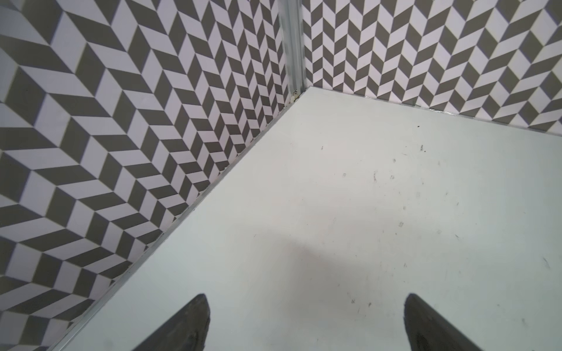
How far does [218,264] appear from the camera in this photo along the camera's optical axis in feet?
0.722

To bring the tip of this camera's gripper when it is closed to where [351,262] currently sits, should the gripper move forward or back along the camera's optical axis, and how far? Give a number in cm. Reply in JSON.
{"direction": "forward", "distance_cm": 11.5}

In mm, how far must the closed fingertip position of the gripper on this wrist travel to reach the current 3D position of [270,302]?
114

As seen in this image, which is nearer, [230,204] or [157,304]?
[157,304]

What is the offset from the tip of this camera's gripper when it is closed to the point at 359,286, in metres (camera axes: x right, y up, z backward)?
(0.056, -0.037, -0.101)

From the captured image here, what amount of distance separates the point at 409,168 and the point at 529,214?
135mm

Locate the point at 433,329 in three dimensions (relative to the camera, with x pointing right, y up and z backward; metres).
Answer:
(0.046, -0.045, -0.069)

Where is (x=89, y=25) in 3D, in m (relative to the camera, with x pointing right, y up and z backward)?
(-0.187, 0.136, -0.173)

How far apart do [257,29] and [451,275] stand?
43.1 centimetres

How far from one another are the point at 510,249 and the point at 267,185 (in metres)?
0.289

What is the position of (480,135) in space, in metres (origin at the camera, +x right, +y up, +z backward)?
(0.278, 0.084, -0.307)

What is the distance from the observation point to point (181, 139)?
281 millimetres

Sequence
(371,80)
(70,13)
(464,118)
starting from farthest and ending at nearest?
(371,80) > (464,118) > (70,13)

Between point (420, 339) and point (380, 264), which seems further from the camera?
point (380, 264)

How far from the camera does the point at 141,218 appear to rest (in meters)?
0.267

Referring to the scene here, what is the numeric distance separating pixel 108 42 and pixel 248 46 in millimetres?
199

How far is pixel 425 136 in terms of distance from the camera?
319mm

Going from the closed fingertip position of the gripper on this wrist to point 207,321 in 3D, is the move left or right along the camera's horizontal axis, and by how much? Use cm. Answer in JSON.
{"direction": "left", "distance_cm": 4.4}

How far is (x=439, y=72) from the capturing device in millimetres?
342

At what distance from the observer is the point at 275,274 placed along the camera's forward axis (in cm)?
20.7

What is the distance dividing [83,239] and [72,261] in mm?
23

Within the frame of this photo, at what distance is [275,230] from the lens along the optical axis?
24.0 centimetres

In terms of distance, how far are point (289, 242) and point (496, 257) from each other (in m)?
0.216

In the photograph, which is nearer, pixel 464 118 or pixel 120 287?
pixel 120 287

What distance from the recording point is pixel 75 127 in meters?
0.184

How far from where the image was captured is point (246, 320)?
7.26 inches

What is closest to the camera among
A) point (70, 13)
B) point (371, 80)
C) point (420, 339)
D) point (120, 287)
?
point (420, 339)
